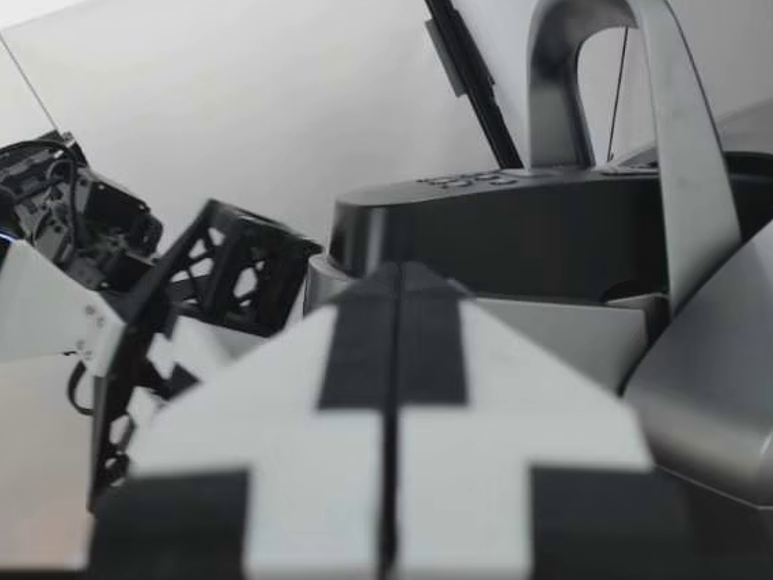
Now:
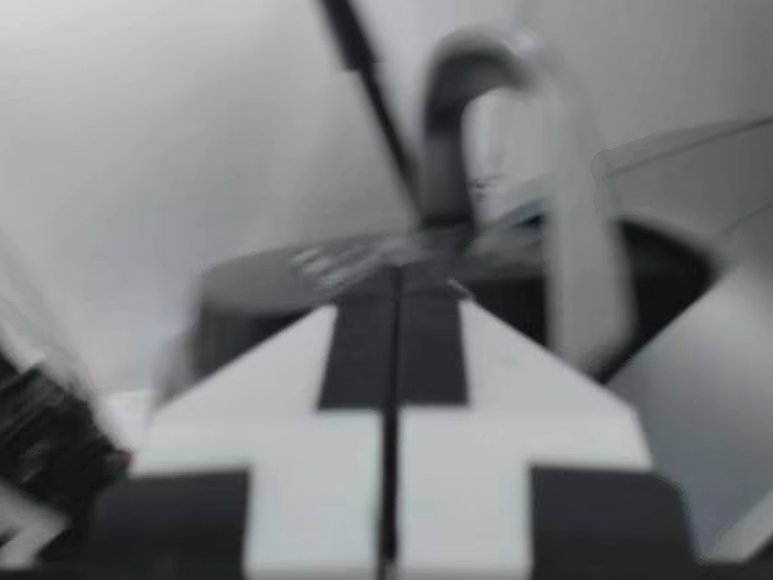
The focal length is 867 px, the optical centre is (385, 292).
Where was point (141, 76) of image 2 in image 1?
[279, 108]
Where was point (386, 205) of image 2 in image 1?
hidden
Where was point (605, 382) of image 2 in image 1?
[712, 273]
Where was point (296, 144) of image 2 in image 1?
[421, 167]
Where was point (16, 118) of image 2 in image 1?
[167, 150]
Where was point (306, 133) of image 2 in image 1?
[430, 157]
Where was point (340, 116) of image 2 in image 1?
[463, 139]
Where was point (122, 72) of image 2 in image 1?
[262, 104]
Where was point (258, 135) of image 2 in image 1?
[386, 159]
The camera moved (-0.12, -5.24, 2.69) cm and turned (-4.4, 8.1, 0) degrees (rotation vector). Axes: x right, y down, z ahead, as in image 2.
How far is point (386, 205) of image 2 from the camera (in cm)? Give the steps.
Match in image 1: hidden, so can't triangulate
Depth ≈ 88.7 cm
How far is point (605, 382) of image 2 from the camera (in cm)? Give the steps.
Match in image 1: (712, 273)
Lens distortion: small
With the camera's turn undone = (712, 273) rotated by (4.4, -8.1, 0) degrees = (579, 208)
Shift in y = 208 - 382 = -174 px
Pixels from centre = 208 - 292 = -84 px
Depth = (focal length * move down - pixels from centre * move ahead) / shift = (867 * (-5.24) - (-84) * 2.69) / (-174) = (-4543.08 - (-225.96)) / (-174) = -4317.12 / (-174) = 24.8 cm
